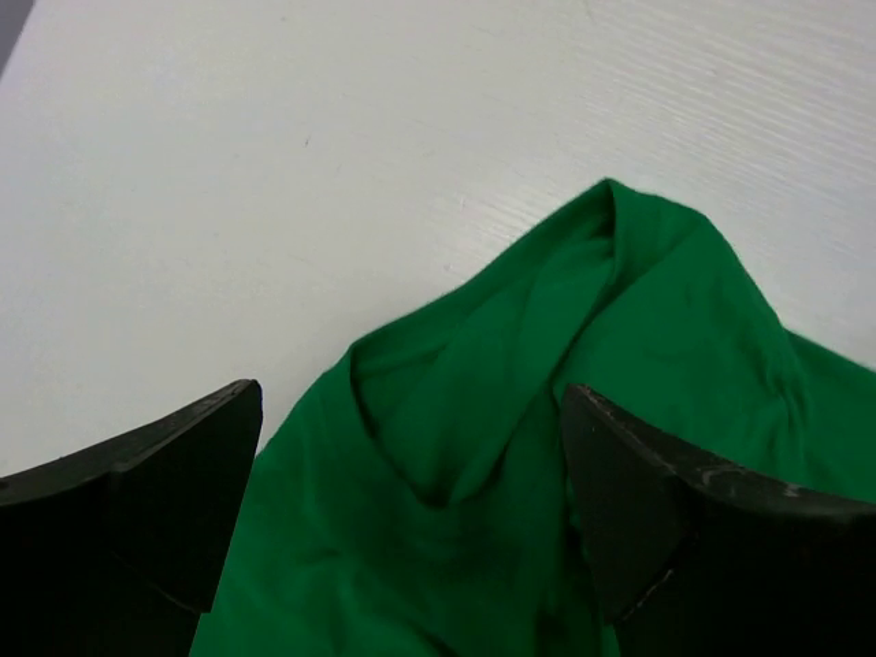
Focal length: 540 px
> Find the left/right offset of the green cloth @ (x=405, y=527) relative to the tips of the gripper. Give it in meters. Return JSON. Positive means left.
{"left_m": 0.005}
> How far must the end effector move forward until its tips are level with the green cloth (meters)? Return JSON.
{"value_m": 0.010}
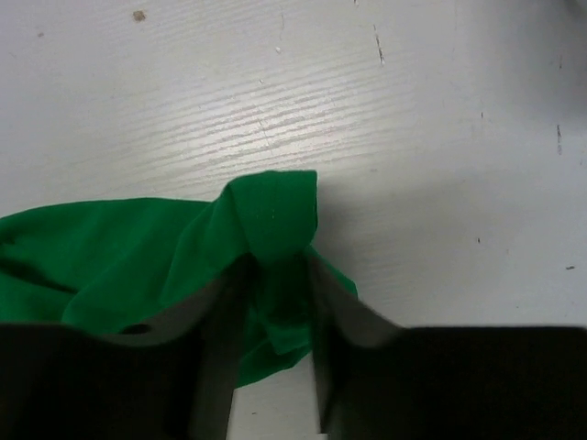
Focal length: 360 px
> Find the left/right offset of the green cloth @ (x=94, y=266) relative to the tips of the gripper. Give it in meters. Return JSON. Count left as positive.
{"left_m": 0.098}
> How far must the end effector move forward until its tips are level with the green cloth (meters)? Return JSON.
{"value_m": 0.019}
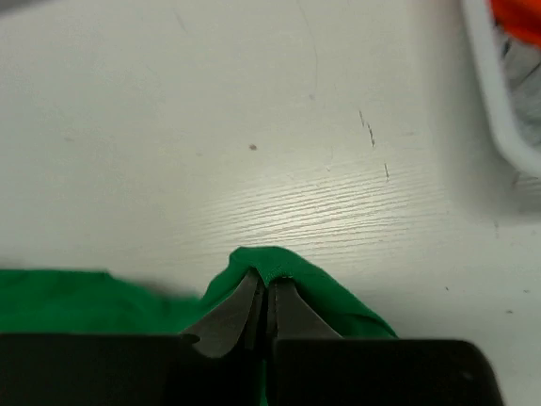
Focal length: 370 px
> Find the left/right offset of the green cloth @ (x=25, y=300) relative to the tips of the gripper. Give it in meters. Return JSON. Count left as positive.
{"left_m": 0.259}
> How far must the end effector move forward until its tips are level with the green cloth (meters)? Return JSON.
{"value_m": 0.096}
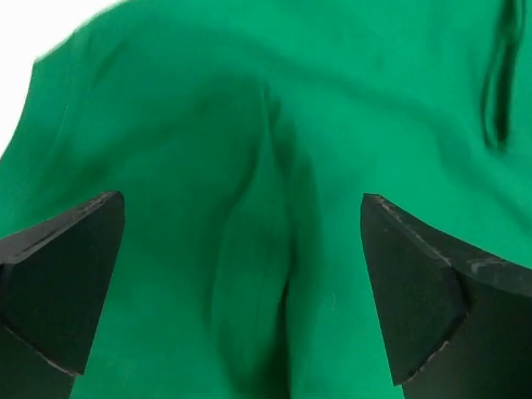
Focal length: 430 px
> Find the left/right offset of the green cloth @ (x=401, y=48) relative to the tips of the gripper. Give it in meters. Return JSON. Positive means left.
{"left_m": -0.075}
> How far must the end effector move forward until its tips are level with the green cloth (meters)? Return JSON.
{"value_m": 0.087}
